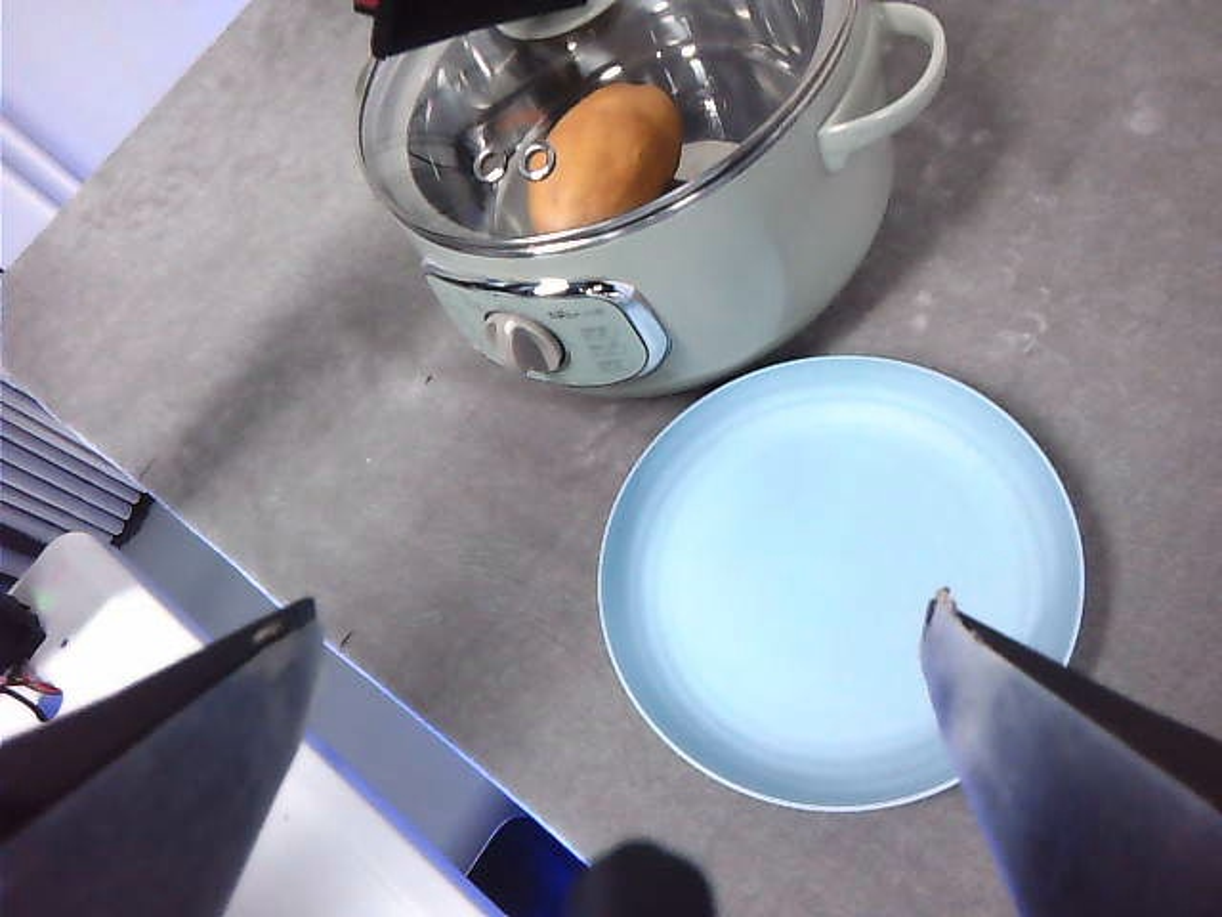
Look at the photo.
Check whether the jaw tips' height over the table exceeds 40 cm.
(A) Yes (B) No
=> B
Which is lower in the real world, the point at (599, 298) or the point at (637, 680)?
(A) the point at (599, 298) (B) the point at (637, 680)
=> B
